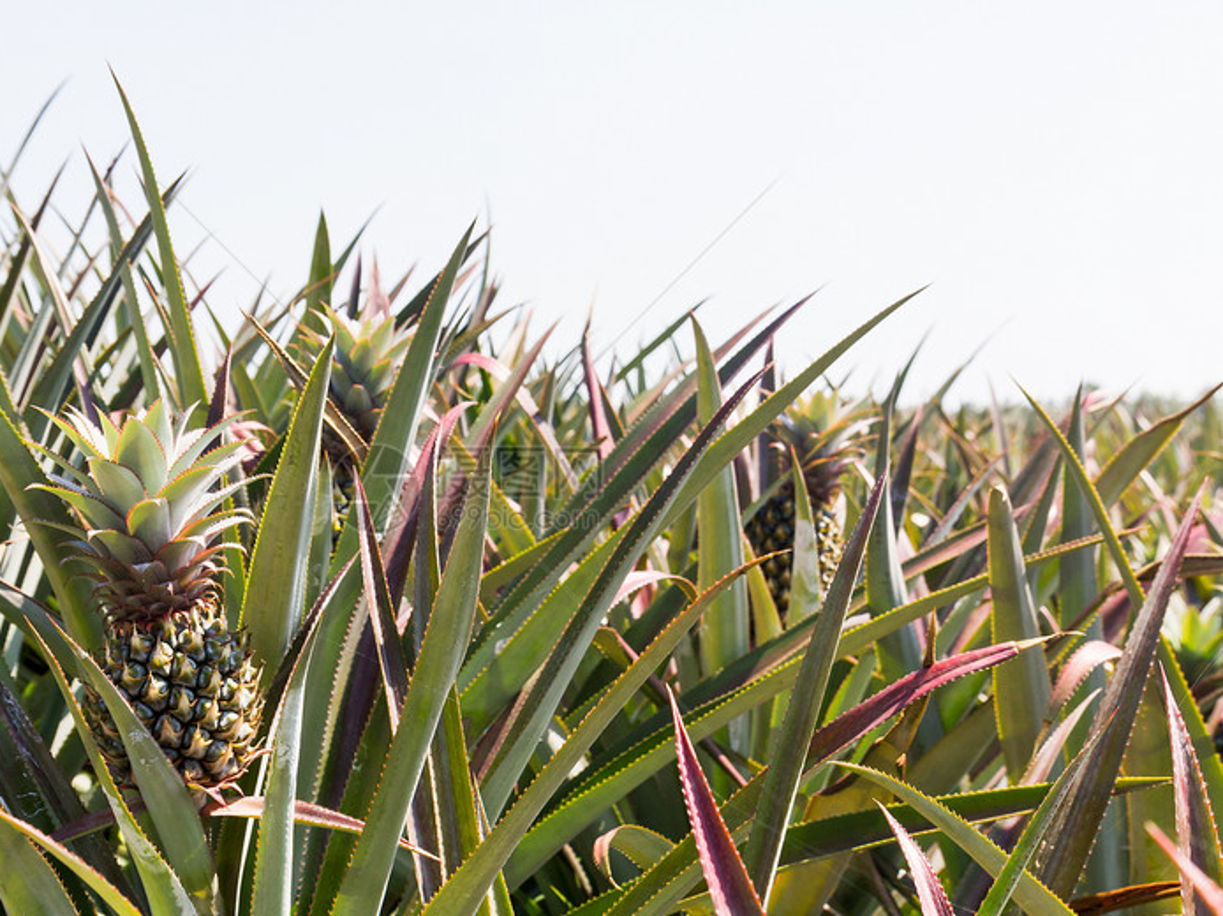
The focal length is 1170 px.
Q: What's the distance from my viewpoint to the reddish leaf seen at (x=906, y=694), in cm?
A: Roughly 102.3cm.
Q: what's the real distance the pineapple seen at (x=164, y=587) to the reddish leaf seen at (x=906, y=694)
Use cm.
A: Around 63.7cm, point to point.
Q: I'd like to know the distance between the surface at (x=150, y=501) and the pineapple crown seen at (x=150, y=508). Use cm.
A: My estimate is 0.9cm.
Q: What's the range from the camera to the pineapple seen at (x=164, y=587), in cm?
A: 90.3cm, roughly.
